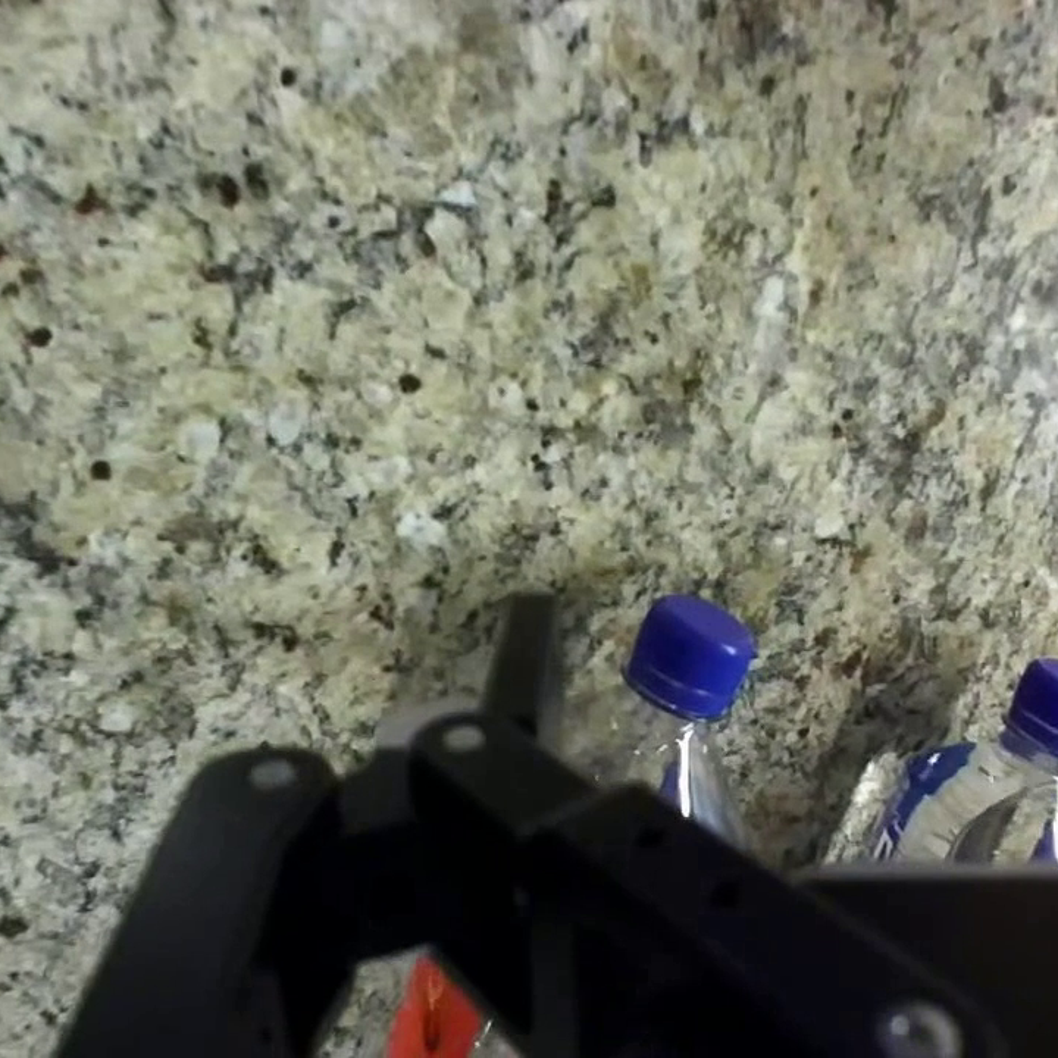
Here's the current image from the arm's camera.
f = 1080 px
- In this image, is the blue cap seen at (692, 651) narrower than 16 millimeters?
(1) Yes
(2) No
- (2)
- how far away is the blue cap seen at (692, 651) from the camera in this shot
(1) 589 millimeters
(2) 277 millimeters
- (2)
